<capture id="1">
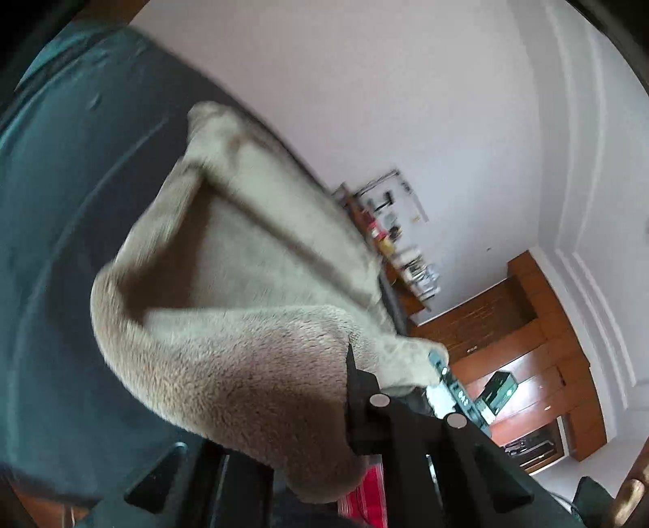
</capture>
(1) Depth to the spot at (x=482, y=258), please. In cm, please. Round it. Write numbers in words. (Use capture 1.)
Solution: two hundred ninety-four centimetres
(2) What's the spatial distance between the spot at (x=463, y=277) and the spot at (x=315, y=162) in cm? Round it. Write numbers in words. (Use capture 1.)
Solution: two hundred sixty-nine centimetres
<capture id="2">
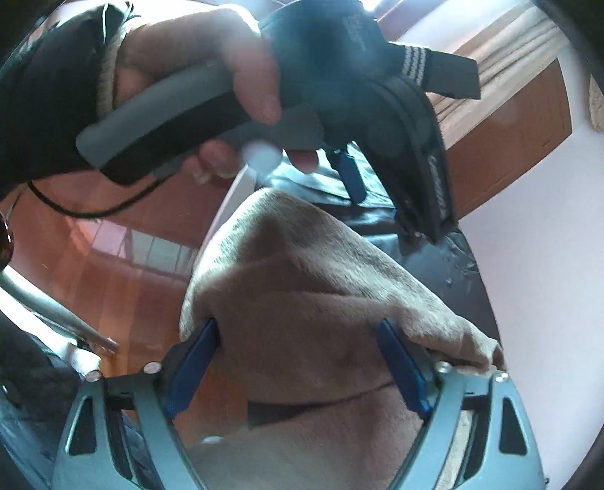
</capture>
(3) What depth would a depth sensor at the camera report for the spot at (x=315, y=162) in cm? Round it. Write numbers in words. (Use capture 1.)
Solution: one hundred sixty-four centimetres
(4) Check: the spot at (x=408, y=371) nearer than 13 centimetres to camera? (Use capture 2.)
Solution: yes
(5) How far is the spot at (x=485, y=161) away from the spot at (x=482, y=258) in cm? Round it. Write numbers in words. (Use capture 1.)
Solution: one hundred fifty-five centimetres
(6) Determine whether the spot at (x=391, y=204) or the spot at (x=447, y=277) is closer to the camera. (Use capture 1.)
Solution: the spot at (x=391, y=204)
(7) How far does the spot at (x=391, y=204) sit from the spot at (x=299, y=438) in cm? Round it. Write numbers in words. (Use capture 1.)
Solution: two hundred eighteen centimetres
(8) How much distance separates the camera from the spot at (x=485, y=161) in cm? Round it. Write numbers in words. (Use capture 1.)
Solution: one hundred seventy-five centimetres
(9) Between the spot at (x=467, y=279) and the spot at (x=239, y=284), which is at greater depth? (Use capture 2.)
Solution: the spot at (x=467, y=279)
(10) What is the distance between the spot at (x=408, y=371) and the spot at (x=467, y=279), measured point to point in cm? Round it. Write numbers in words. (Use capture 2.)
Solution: forty-two centimetres
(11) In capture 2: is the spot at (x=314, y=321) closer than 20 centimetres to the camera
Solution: yes
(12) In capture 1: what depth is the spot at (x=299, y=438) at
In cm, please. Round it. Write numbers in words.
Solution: seven centimetres
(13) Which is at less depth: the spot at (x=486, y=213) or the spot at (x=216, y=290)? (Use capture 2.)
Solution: the spot at (x=216, y=290)
